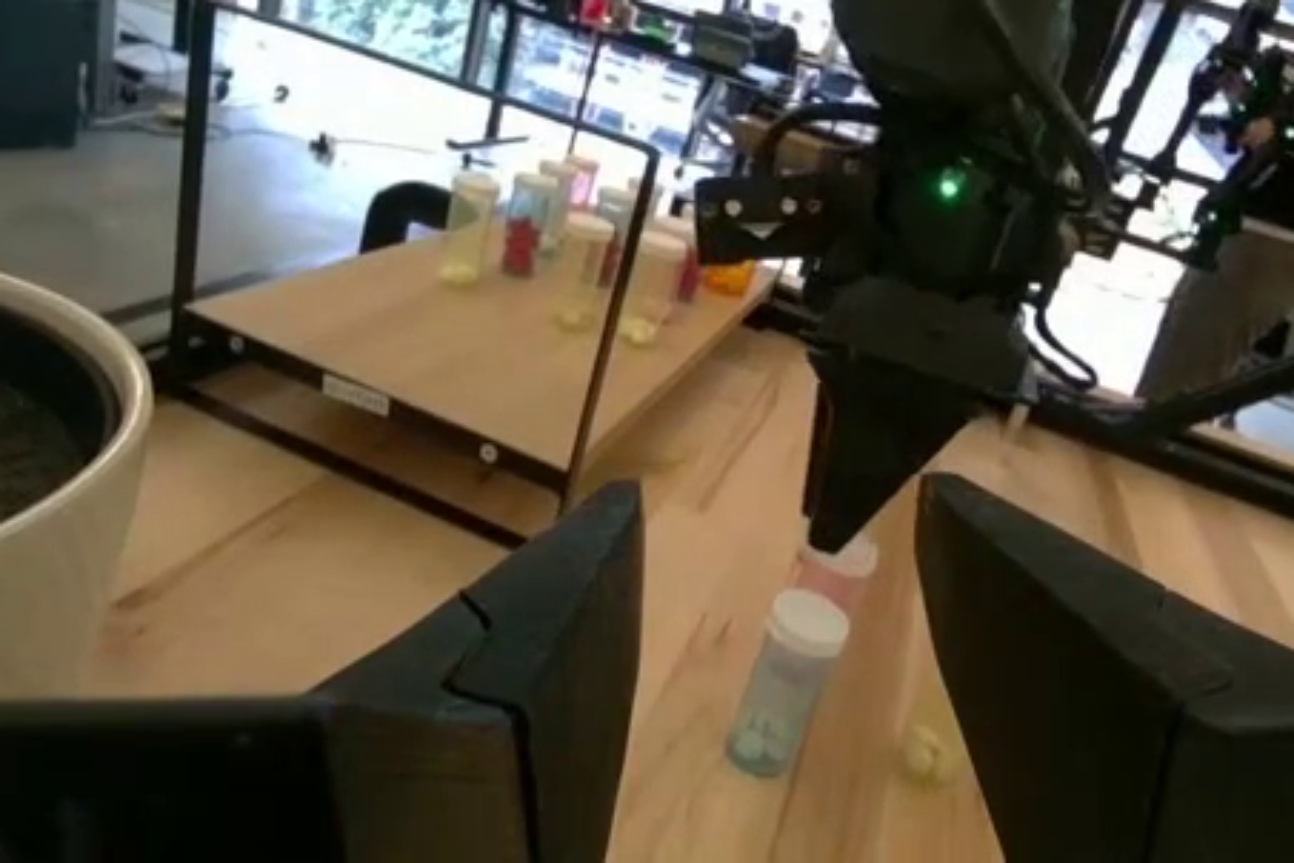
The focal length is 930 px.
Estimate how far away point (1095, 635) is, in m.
0.067
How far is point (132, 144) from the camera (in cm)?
292.7
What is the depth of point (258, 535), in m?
0.363
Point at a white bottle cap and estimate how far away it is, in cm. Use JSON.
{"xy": [809, 624], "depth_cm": 30.8}
